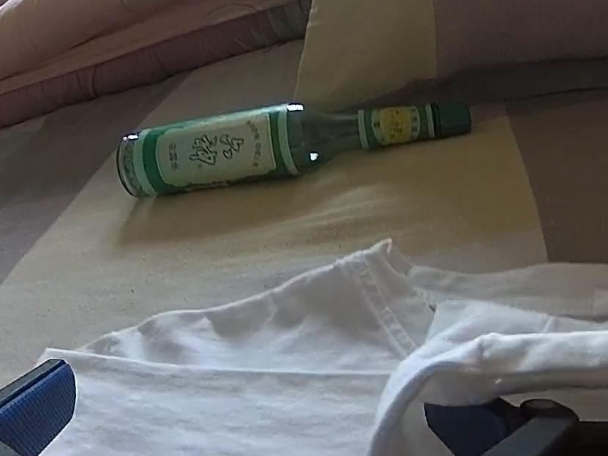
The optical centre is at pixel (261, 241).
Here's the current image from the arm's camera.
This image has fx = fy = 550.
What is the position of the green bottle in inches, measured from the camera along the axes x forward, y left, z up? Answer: (13.6, -0.5, 2.5)
